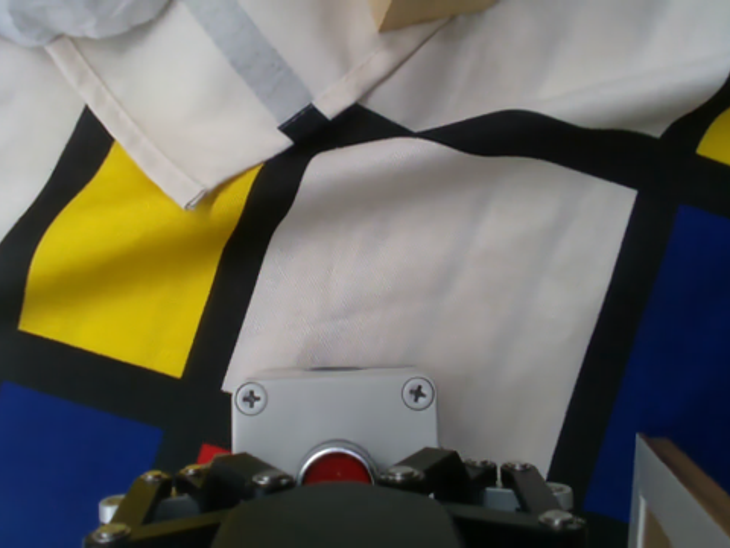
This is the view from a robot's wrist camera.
From the camera, how far is the point at <312, 299>?
Its depth is about 34.1 cm.
Which of the point at <335, 451> and the point at <358, 111> is the camera farther from?
The point at <358, 111> is deeper.
What's the range from the camera to the point at <236, 89>?
The depth is 32.5 cm.
Taking 20 cm as the threshold, is the point at <657, 451> beyond it from the camera?
yep
What is the depth value of the point at <225, 90>?
Looks like 32.6 cm.
In three-dimensional space, how far apart are the point at <358, 111> and the point at <314, 213>?
Approximately 5.4 cm.
